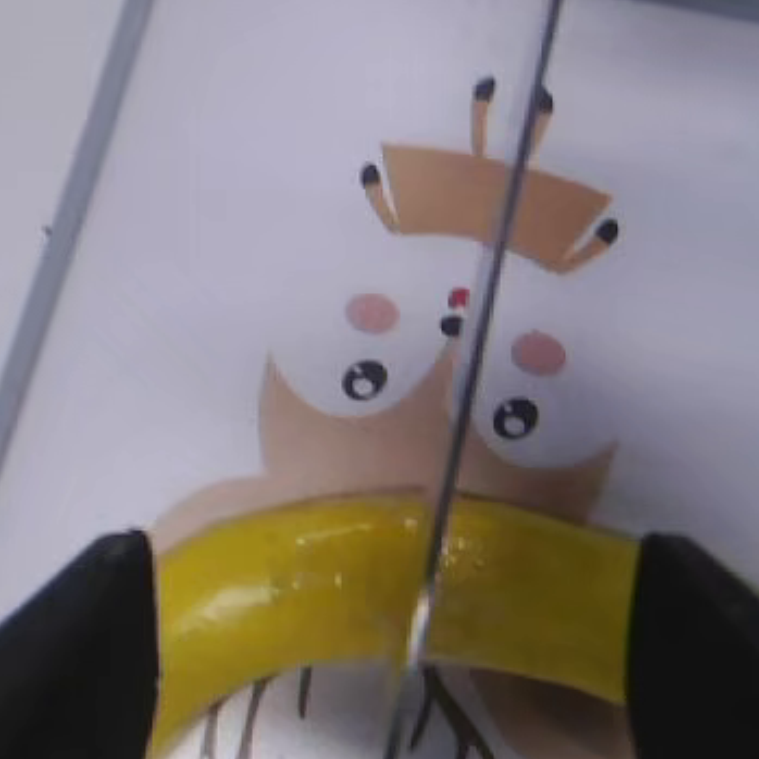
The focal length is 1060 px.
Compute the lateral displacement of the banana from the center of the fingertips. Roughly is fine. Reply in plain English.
Close to 0.02 metres left.
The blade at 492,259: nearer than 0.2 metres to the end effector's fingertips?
Yes
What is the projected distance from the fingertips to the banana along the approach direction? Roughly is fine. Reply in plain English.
0.09 metres more.
